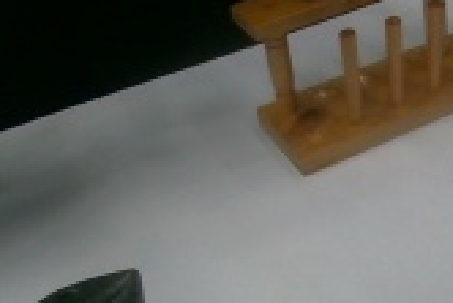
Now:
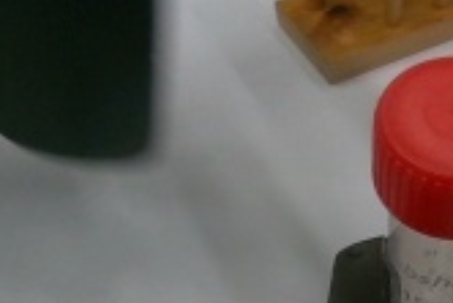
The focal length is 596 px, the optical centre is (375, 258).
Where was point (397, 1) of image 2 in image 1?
[356, 103]
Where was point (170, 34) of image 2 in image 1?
[167, 139]
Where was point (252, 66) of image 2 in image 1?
[237, 164]
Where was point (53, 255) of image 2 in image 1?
out of view
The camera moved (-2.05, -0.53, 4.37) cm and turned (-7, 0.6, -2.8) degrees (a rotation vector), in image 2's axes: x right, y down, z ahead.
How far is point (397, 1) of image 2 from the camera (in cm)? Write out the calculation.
In image 1: (356, 103)
Lens distortion: small
Corrected for the turn = (356, 103) rotated by (7, -0.6, 2.8) degrees = (359, 21)
Parallax in x = 359 - 397 = -38 px
Pixels from centre = 359 - 375 = -16 px
Depth = (focal length * move right - pixels from centre * move ahead) / parallax = (596 * (-2.05) - (-16) * 4.37) / (-38) = (-1221.8 - (-69.92)) / (-38) = -1151.88 / (-38) = 30.3 cm
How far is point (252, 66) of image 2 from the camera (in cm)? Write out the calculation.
In image 1: (237, 164)
Lens distortion: small
Corrected for the turn = (237, 164) rotated by (7, -0.6, 2.8) degrees = (233, 80)
Parallax in x = 233 - 252 = -19 px
Pixels from centre = 233 - 375 = -142 px
Depth = (focal length * move right - pixels from centre * move ahead) / parallax = (596 * (-2.05) - (-142) * 4.37) / (-19) = (-1221.8 - (-620.54)) / (-19) = -601.26 / (-19) = 31.6 cm
